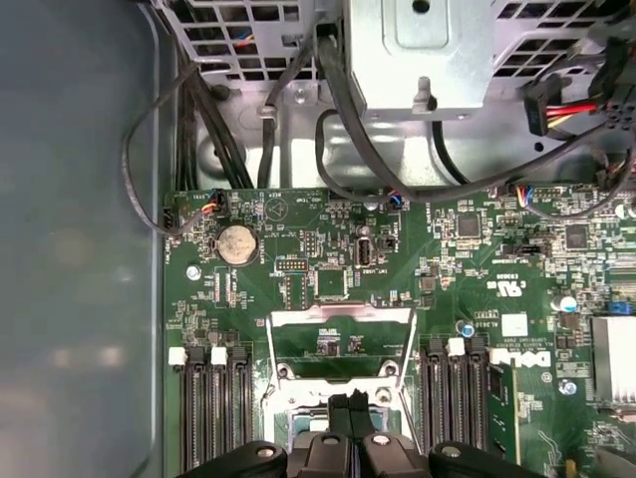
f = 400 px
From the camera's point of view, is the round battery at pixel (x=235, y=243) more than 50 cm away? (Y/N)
N
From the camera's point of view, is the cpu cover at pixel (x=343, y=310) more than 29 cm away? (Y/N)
N
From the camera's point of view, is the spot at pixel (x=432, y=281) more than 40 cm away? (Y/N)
N
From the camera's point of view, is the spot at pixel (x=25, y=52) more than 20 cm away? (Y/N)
N
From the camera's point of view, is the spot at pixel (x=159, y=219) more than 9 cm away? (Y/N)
Y
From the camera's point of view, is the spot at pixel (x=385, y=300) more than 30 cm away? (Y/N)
N
